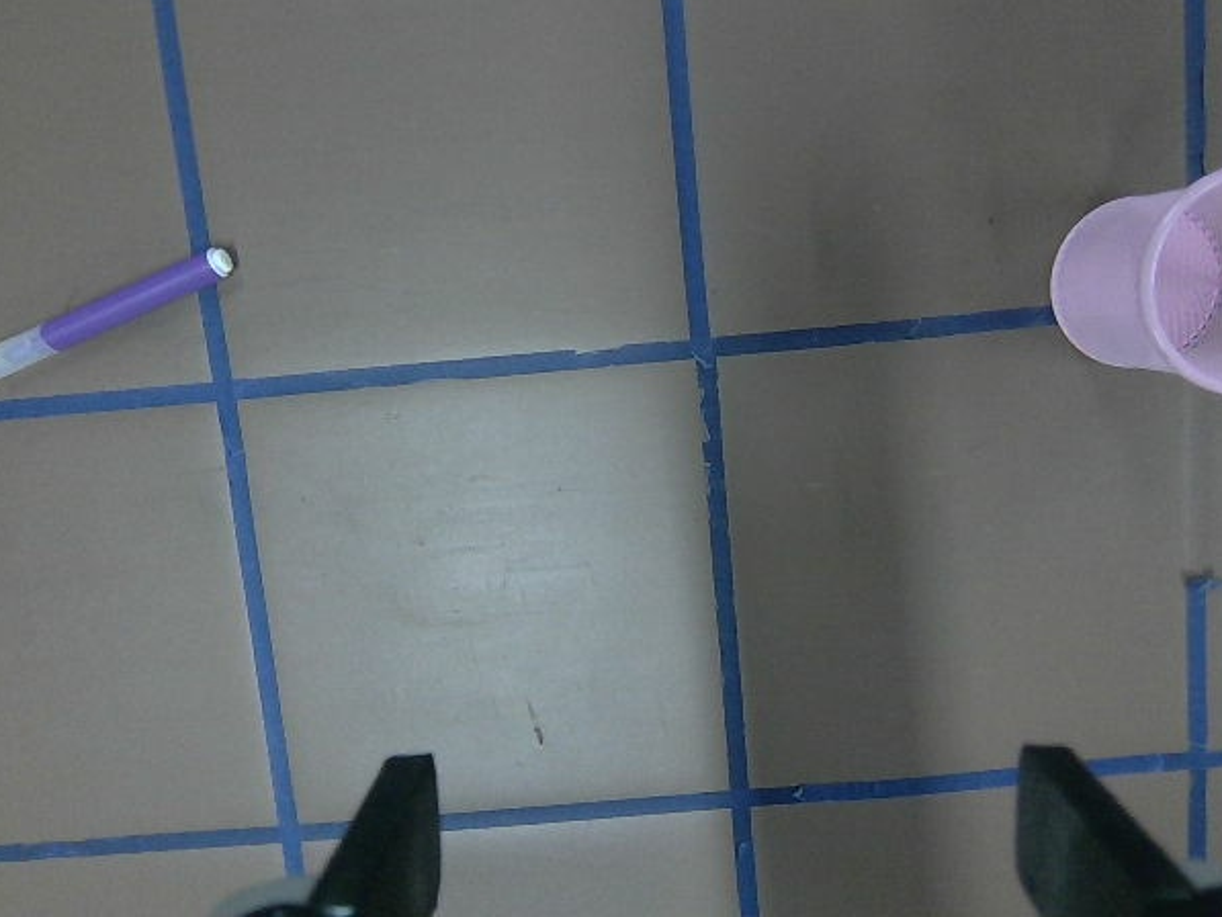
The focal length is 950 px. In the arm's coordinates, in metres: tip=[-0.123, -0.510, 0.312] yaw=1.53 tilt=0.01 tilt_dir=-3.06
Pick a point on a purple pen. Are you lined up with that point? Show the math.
Purple pen: at (203, 271)
Where the gripper would land: (679, 481)
Gap right in the image ≈ -0.226 m
Gap up in the image ≈ 0.110 m
Image right, in the arm's axes = (cos(yaw), sin(yaw)) = (cos(1.53), sin(1.53)) = (0.041, 0.999)
Image up, in the arm's axes = (-sin(yaw), cos(yaw)) = (-0.999, 0.041)
Move = gap right × image right + gap up × image up = -0.226 × (0.041, 0.999) + 0.110 × (-0.999, 0.041) = (-0.119, -0.221) m
New position = tip + move = (-0.123, -0.510) + (-0.119, -0.221) = (-0.242, -0.731) m
Length of the move = √((-0.119)² + (-0.221)²) = 0.251 m
Lined up (within 0.02 m)? 0.251 ≥ 0.02, so no
